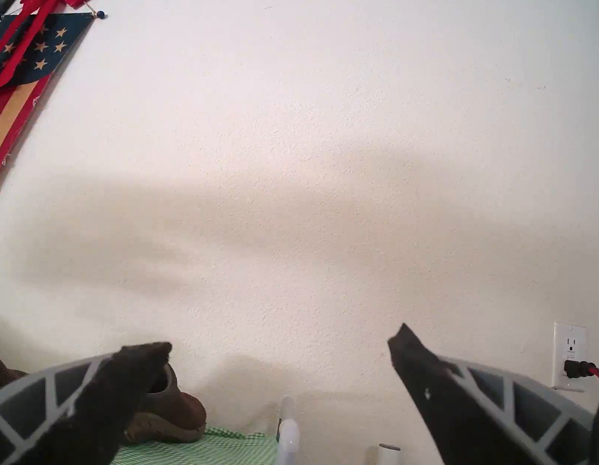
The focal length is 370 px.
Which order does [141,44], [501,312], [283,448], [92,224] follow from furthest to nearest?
[141,44] → [92,224] → [501,312] → [283,448]

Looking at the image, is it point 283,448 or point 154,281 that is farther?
point 154,281

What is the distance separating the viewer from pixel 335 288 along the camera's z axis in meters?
0.600

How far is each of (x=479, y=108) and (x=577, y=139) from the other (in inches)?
9.02

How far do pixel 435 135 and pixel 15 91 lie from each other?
948 mm

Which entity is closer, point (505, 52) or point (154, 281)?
point (154, 281)

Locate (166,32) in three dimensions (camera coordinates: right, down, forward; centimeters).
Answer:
(-30.8, -47.2, 81.2)

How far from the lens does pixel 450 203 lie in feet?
2.167

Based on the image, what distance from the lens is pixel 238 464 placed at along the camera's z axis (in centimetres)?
31.4

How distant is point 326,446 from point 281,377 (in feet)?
0.398

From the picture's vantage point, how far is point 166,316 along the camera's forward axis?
57.7cm

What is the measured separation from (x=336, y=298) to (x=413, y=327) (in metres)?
0.132

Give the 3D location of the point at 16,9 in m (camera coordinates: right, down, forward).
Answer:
(-0.818, -0.665, 0.877)

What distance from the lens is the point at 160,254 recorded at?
2.020 ft

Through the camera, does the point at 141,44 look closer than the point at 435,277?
No

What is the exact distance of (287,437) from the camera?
9.95 inches

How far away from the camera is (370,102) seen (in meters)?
0.738

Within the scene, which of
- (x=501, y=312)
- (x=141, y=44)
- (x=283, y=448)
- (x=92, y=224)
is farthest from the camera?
(x=141, y=44)

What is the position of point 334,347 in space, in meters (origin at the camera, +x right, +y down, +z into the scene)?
(0.057, 0.180, 0.566)

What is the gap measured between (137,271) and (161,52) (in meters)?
0.513

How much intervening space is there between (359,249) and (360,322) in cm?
12.6

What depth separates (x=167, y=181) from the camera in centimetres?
66.9

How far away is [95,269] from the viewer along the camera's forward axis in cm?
60.3
